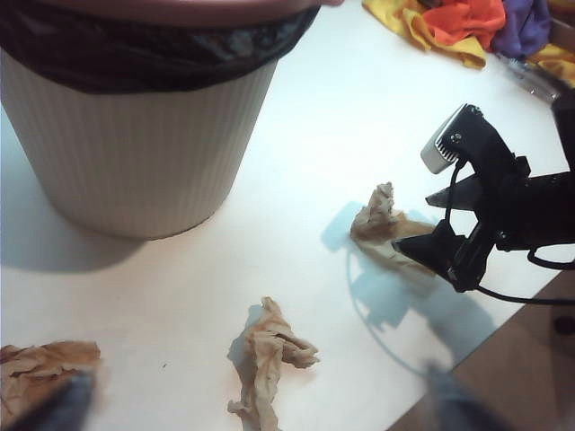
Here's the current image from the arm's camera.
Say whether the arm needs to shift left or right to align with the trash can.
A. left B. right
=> A.
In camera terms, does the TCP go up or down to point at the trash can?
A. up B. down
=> A.
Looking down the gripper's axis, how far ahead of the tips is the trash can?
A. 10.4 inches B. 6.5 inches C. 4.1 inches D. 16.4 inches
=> B.
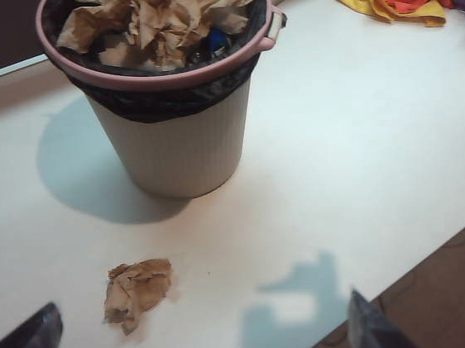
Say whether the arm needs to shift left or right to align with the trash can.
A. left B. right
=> A.
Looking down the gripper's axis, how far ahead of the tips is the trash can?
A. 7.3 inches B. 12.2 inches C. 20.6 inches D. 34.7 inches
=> B.
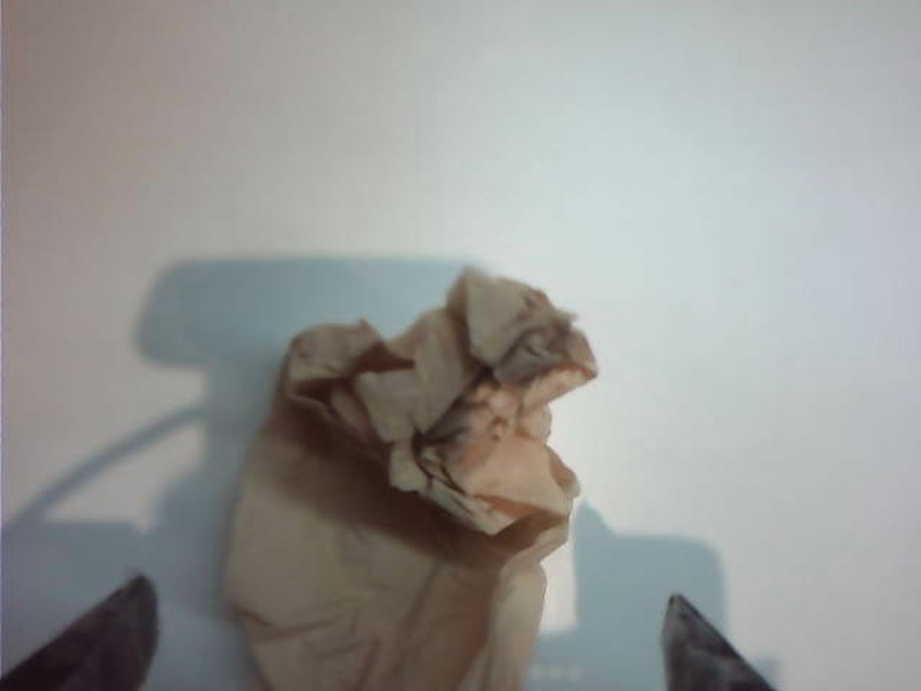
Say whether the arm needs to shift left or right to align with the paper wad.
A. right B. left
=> B.
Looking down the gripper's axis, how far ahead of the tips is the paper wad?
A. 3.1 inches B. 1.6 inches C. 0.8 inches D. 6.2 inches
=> B.
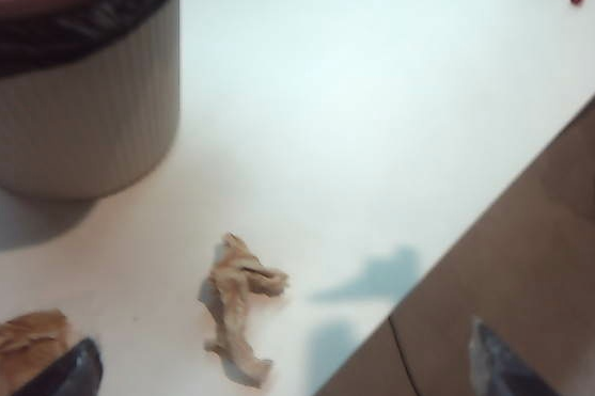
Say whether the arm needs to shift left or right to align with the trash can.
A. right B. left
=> B.
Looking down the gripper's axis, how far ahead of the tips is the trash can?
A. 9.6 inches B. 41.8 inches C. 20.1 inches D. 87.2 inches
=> A.
